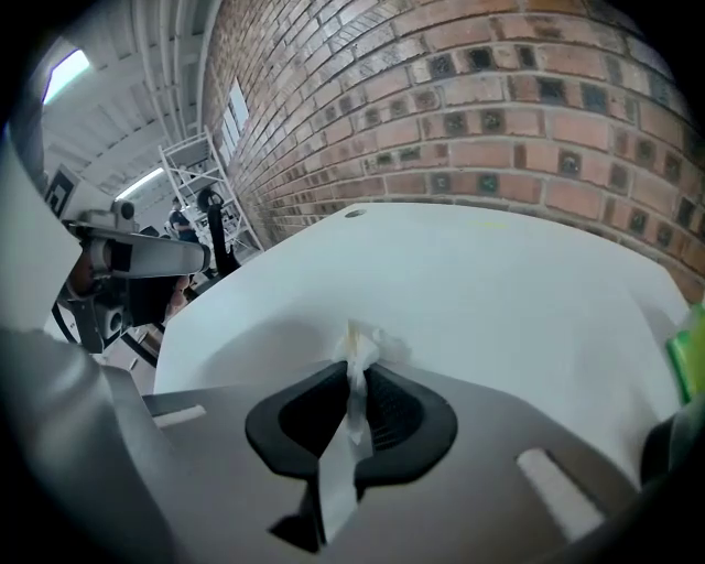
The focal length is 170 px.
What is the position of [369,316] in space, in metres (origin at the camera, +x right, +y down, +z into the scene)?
(0.014, 0.036, 0.154)

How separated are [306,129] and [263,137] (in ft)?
1.317

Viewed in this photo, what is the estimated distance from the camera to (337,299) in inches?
7.28

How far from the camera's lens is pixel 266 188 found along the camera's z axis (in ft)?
3.147

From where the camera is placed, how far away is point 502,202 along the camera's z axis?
24.4 cm

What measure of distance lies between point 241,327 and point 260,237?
2048 millimetres

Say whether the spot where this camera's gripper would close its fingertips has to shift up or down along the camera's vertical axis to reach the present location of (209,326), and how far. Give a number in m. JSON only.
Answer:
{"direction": "down", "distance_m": 0.021}

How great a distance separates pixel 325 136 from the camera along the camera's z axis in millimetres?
428

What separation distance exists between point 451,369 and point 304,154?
2.452 ft

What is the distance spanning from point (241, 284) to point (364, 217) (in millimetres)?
296

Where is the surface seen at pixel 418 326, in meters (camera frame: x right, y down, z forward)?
(0.053, 0.041, 0.132)

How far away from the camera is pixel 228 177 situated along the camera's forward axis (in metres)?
1.542

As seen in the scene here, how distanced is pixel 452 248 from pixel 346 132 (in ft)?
1.440

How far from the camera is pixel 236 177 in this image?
1317mm

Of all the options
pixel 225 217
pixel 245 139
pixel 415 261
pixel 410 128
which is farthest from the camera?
pixel 225 217

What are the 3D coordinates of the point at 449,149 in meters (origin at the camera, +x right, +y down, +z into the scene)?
(0.190, -0.258, 0.255)

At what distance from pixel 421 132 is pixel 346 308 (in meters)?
0.383

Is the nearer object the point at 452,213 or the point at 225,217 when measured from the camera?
the point at 452,213

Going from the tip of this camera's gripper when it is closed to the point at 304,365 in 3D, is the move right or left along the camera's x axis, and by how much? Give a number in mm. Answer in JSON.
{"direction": "left", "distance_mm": 37}

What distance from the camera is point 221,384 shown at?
135 millimetres

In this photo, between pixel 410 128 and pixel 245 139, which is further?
pixel 245 139

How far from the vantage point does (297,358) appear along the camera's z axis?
13.7 centimetres

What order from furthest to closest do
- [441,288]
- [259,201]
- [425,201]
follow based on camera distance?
[259,201] → [425,201] → [441,288]

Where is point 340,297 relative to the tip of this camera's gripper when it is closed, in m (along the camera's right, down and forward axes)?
(-0.009, -0.031, 0.079)

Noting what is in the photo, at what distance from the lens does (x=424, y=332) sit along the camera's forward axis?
126 millimetres

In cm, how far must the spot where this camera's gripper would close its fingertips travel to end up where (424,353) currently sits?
6.0

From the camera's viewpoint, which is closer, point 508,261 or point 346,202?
point 508,261
